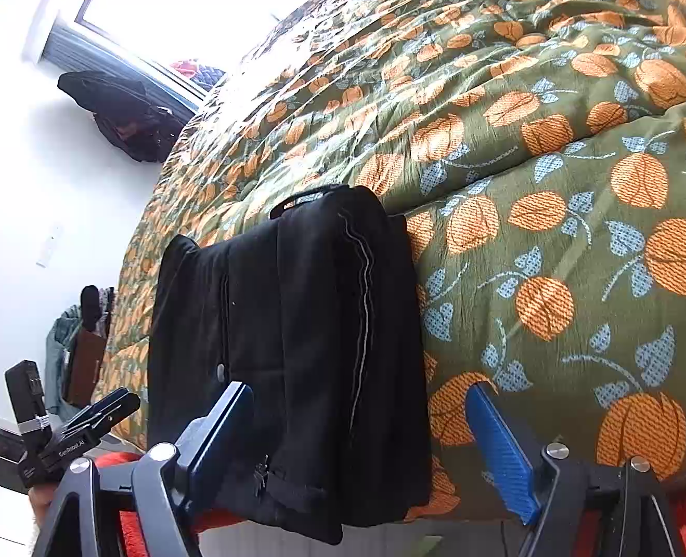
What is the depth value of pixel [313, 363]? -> 5.5 in.
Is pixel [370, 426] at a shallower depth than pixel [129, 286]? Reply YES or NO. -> YES.
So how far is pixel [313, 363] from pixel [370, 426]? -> 1.5 in.
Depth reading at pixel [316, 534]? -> 4.3 in.
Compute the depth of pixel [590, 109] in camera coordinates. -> 5.1 in.
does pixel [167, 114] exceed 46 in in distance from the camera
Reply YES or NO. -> YES.
